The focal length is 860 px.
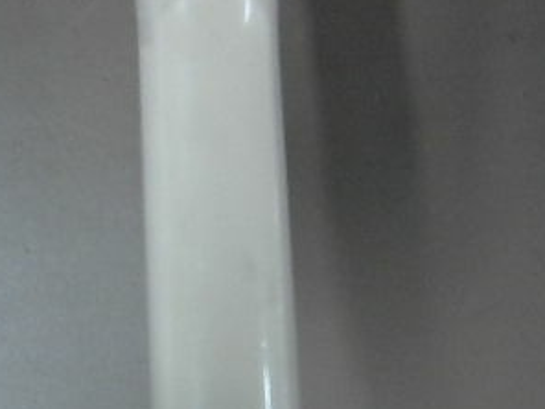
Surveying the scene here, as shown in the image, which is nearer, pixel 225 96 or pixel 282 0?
pixel 225 96

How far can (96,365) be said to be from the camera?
0.263 m

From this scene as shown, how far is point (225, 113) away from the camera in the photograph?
13.0cm

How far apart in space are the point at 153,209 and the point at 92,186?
130 mm

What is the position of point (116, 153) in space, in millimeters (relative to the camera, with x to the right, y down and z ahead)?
(-47, -15, 255)

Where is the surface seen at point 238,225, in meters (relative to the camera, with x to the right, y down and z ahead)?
(-0.005, 0.003, 0.129)

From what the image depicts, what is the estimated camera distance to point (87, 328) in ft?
0.856

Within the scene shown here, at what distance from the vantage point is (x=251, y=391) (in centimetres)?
12.6

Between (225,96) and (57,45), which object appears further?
(57,45)

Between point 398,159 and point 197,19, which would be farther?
point 398,159

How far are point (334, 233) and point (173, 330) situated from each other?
0.465 feet

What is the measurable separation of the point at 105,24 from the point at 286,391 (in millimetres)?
155

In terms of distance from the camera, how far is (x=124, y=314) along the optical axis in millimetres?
261

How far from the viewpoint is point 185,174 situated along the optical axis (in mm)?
129

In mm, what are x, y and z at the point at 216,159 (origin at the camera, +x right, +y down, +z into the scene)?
(-8, -7, 129)

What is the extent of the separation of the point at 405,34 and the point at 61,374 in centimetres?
14.7

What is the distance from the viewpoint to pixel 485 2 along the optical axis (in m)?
0.260

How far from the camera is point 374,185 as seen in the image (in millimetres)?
264

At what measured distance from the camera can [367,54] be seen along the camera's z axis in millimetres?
259

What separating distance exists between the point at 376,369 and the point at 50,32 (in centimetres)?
14.3

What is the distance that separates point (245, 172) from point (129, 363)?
0.150 meters
